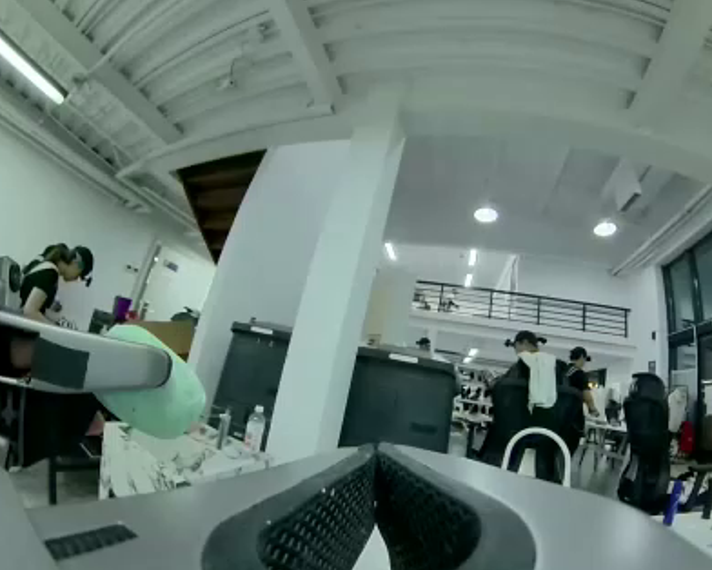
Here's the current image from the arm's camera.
Camera-to-pixel (622,173) range? Report lengths in feet. Format: JSON
Answer:
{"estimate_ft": 10.8}
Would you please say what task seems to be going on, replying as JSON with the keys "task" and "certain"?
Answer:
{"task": "unclear; people are standing and working at tables in a large indoor workspace", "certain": false}
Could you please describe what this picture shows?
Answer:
It is a wide-angle view past a gripper's dark, textured jaws into a large white indoor workspace, with a pillar, a pale green rounded object on the left, a railed upper level, and several people in dark caps.
Depth reading at the spot at (171,409)? Report lengths in feet. Format: JSON
Answer:
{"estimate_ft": 0.5}
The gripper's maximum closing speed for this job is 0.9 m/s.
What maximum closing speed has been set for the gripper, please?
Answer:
0.9 m/s
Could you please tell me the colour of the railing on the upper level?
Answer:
The railing on the upper level is black.
